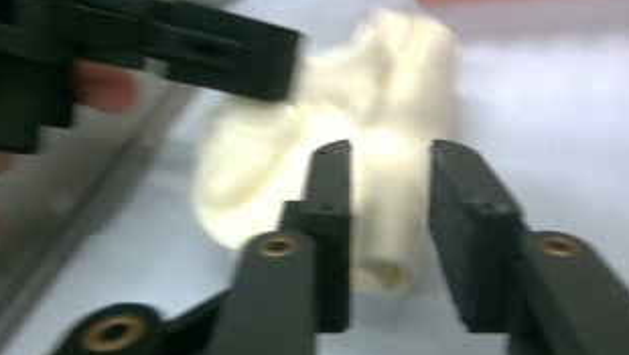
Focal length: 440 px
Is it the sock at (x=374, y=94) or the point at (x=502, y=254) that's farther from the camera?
sock at (x=374, y=94)
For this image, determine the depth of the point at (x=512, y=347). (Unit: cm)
7.2
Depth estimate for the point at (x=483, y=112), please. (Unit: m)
0.148
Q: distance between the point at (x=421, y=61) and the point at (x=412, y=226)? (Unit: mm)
53
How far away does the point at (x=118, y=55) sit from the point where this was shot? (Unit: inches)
4.6
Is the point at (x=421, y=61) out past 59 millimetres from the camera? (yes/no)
Yes.
